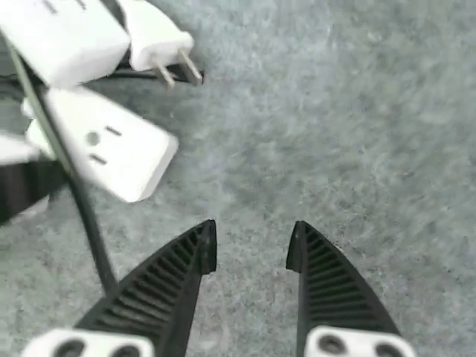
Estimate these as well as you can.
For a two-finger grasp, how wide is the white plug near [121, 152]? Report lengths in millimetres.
Something like 30 millimetres.
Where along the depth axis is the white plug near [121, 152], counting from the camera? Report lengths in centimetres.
Depth: 12.1 centimetres.
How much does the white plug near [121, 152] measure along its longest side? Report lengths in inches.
I'd say 1.8 inches.
